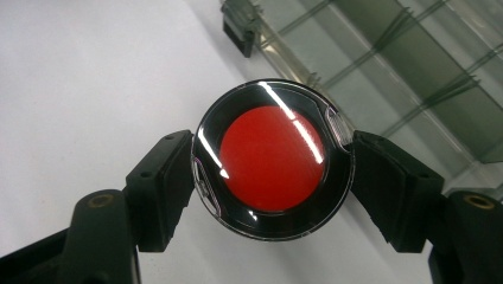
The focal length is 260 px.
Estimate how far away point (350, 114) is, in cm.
16.6
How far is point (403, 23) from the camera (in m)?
0.140
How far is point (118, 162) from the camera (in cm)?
16.8
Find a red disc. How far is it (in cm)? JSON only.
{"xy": [271, 148], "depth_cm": 8.6}
